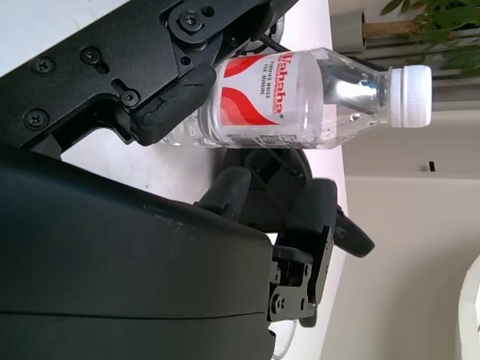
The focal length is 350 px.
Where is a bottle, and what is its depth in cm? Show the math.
Pixel: (294, 106)
Endpoints: (296, 51), (296, 148)
Size in pixels = 148 - 51 = 97 px
True size ≈ 5.3 cm
Depth = focal length × true size / size in pixels = 350 × 5.3 / 97 = 19.1 cm
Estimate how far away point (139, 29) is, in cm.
7.8
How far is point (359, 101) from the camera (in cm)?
18.2
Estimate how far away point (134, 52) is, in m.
0.08
